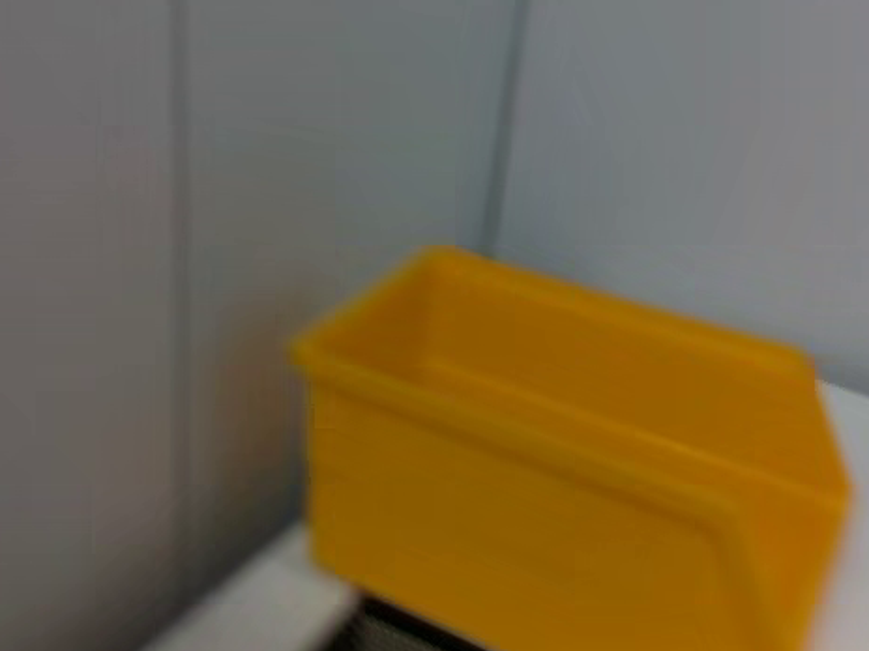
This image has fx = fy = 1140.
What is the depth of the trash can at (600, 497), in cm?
45.8
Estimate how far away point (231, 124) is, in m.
0.49
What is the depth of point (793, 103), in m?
0.71
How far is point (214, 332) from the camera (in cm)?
53.0
